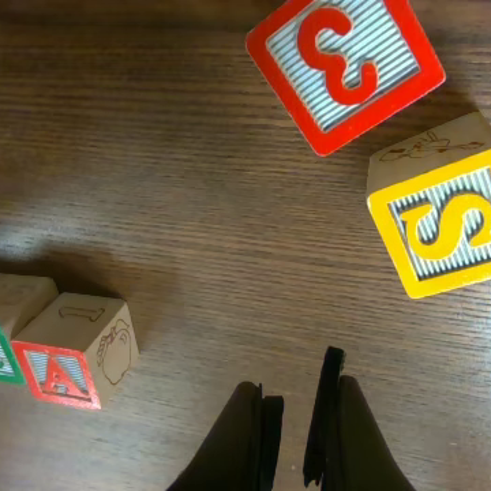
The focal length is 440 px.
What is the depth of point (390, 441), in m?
0.181
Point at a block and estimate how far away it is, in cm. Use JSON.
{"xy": [445, 197], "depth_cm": 9.7}
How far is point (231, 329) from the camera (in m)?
0.170
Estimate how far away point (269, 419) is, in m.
0.084
